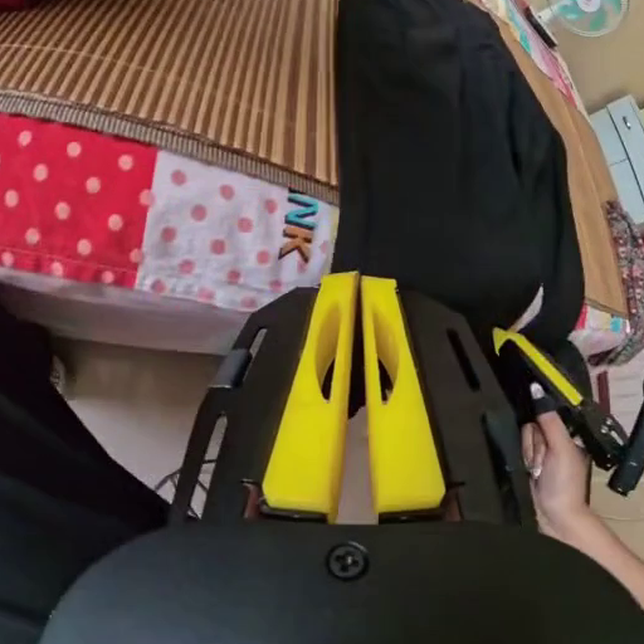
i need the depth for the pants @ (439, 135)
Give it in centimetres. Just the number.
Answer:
33.0
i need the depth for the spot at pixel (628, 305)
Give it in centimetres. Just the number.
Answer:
82.5
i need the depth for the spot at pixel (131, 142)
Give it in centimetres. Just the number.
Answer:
18.4
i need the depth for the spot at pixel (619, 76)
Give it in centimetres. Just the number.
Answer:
137.6
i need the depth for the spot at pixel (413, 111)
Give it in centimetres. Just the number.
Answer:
32.0
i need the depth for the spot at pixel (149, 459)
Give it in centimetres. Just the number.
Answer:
76.0
